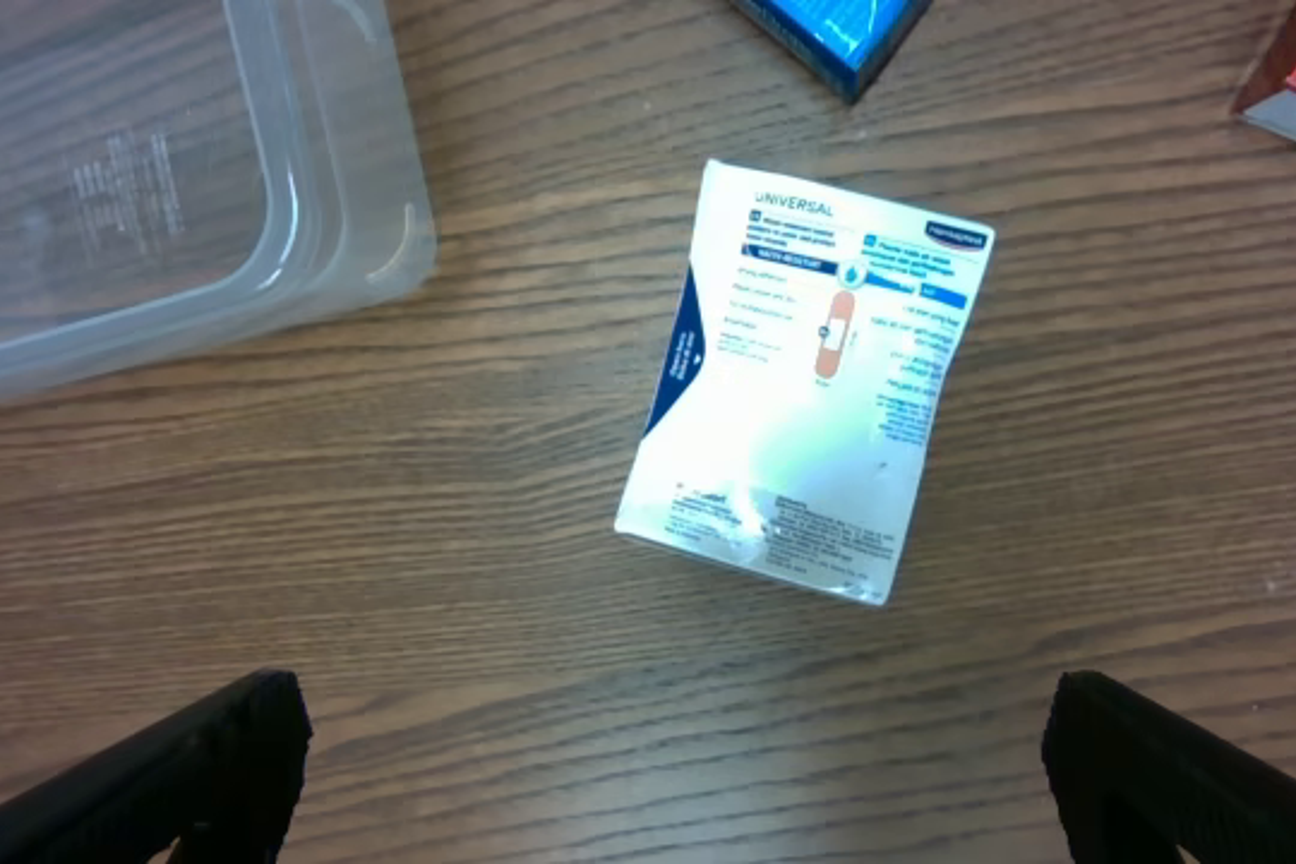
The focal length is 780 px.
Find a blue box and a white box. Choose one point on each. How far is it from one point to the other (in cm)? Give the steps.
Blue box: at (841, 51), depth ≈ 21.2 cm
White box: at (834, 274), depth ≈ 20.9 cm
Gap in the image plane ≈ 6.2 cm
Depth gap = 21.2 − 20.9 = 0.3 cm
Straight-line distance = √(gap in the image plane² + depth gap²) = √(6.2² + 0.3²) = 6.2 cm
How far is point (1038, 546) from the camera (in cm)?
24.6
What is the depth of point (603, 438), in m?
0.262
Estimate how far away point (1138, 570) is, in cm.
24.2
